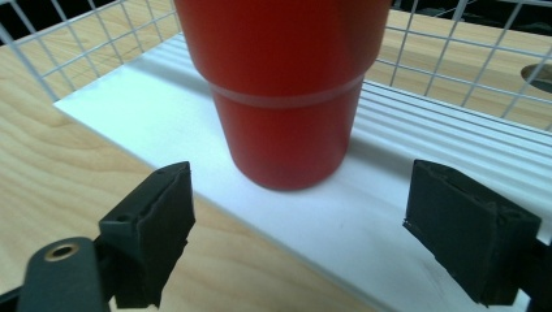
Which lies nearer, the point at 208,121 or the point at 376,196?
the point at 376,196

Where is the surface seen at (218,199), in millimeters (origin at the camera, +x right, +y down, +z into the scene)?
(-33, 25, 162)

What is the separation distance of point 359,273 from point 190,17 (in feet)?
0.416

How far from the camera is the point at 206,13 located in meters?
0.088

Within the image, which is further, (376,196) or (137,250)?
(376,196)

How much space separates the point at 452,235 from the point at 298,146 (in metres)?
0.071

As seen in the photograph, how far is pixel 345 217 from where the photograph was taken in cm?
14.9

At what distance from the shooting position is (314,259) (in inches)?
5.35

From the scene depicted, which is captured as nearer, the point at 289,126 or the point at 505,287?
the point at 505,287

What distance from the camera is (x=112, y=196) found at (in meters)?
0.186

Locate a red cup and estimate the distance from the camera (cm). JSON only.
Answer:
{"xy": [283, 83], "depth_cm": 10.0}

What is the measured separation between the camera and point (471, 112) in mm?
197

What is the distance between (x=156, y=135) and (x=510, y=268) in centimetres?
20.0

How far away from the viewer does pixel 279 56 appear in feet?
0.301

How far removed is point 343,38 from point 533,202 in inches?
5.61

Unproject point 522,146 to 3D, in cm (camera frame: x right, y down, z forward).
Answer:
(15.3, -0.6, 17.4)

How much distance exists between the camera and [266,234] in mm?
148

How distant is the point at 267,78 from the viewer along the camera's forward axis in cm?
9.9
